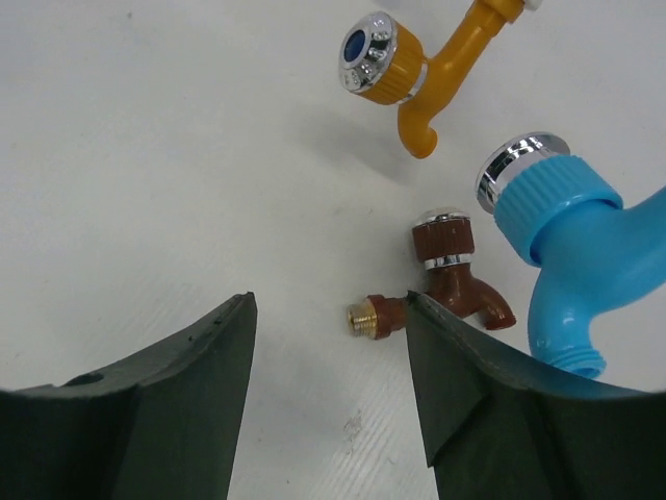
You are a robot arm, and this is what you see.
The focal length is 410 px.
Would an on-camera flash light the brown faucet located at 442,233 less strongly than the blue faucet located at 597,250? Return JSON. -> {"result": "yes"}
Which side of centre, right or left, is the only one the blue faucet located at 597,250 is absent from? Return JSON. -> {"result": "left"}
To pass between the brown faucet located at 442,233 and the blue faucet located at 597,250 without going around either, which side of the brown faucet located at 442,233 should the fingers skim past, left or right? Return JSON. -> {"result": "right"}
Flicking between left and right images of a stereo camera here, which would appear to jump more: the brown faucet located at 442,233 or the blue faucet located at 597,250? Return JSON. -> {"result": "the blue faucet"}
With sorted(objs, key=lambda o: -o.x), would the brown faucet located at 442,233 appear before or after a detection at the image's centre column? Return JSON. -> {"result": "before"}
